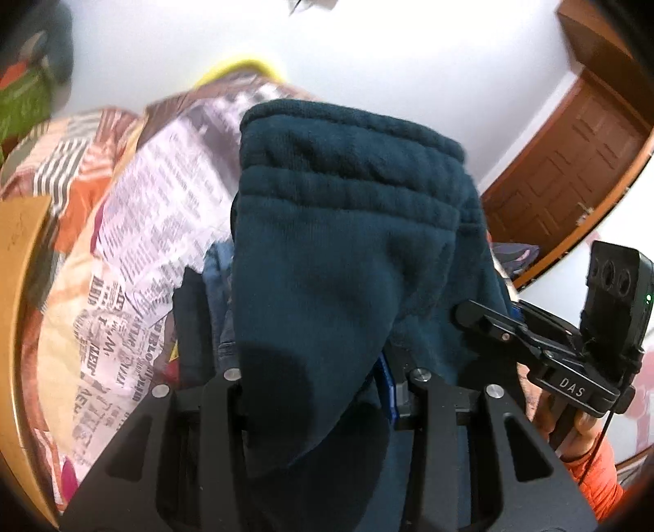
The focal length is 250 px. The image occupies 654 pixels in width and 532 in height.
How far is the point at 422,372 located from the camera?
8.0 cm

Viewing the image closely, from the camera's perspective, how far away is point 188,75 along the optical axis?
0.72 m

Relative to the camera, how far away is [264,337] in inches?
2.84

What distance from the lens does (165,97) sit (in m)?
0.76

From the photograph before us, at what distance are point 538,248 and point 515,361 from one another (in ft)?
5.95

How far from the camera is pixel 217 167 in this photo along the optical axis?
282 mm

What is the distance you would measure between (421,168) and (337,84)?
1.25 meters

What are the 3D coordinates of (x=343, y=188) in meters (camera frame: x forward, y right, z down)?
(0.078, 0.005, -0.024)

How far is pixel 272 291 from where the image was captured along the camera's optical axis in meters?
0.07

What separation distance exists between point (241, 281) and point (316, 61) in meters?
1.22

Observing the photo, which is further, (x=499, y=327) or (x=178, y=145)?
(x=178, y=145)

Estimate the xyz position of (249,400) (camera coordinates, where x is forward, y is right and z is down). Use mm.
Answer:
(68, -25, 43)

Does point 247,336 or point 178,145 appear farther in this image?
point 178,145

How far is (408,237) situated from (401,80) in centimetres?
140.6

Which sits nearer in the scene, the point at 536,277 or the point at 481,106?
the point at 536,277

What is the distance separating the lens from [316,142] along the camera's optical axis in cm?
7.2

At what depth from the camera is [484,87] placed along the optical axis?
1.10m

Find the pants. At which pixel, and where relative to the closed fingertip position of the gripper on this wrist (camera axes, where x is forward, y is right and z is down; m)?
[348, 254], offset (-0.051, 0.007, -0.038)
